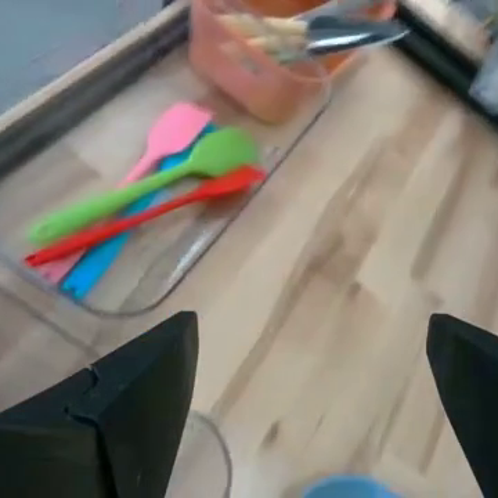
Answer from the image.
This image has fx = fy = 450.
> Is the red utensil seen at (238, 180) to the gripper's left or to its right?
Confirmed: left.
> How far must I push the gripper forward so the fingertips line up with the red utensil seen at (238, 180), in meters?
0.29 meters from the fingertips.
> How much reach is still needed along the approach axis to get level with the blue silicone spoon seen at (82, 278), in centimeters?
Still 19 centimeters.
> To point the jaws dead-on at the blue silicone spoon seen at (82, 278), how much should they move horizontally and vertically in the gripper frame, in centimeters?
Go 15 centimeters to the left and 7 centimeters down.
